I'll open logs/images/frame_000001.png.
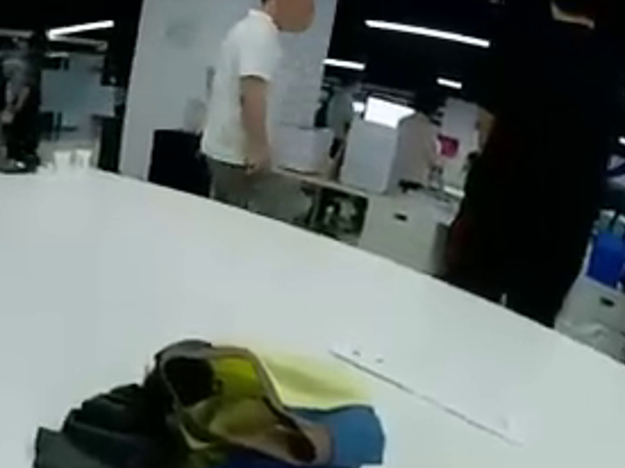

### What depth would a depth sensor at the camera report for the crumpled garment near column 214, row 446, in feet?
1.1 ft

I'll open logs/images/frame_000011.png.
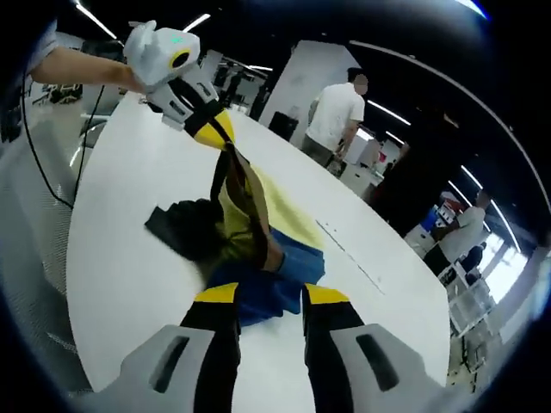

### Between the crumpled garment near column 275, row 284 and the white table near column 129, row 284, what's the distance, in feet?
0.6 ft

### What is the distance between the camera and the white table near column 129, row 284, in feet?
0.5 ft

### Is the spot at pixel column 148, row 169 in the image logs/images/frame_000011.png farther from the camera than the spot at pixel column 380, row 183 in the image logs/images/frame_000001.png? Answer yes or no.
no

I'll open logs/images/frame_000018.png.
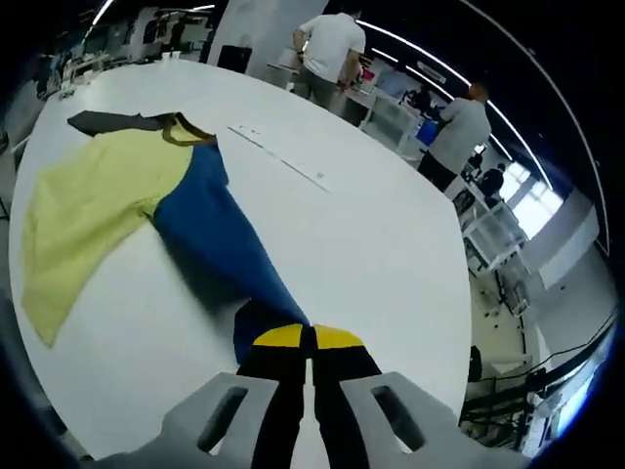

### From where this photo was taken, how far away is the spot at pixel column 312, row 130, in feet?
1.9 ft

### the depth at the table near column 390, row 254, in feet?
1.1 ft

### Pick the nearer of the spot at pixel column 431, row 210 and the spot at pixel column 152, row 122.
the spot at pixel column 152, row 122

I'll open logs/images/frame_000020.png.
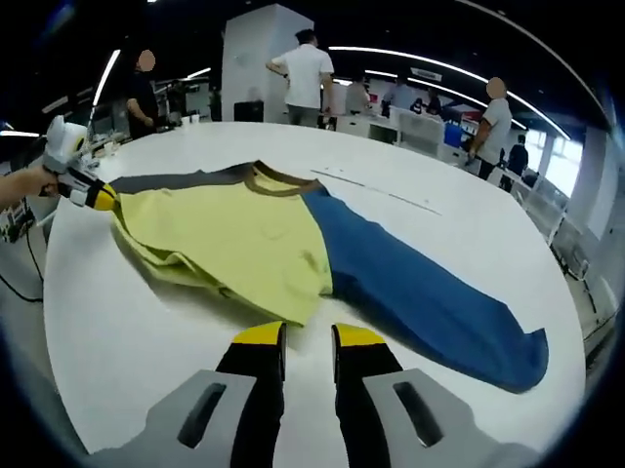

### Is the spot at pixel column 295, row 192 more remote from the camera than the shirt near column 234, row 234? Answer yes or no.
yes

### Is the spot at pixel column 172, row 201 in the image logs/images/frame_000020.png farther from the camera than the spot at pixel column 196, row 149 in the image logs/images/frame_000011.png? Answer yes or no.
no

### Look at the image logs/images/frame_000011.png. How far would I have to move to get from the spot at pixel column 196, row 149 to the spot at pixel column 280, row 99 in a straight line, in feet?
9.4 ft

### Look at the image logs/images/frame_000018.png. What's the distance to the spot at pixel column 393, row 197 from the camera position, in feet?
1.7 ft

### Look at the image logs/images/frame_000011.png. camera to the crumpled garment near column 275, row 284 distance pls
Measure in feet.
0.7 ft

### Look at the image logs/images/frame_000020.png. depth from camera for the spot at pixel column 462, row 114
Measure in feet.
11.3 ft

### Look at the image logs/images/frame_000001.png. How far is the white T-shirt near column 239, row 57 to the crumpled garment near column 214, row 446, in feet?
6.2 ft

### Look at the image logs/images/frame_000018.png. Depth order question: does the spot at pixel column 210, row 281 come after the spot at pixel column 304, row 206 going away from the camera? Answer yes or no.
no

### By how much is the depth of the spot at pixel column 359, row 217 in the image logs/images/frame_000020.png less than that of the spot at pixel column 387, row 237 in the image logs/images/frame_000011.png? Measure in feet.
1.3 ft

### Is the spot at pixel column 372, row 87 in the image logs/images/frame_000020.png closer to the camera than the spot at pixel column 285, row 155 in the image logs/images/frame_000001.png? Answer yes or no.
no

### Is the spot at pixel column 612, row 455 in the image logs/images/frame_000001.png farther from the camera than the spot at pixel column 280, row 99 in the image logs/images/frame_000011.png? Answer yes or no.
no

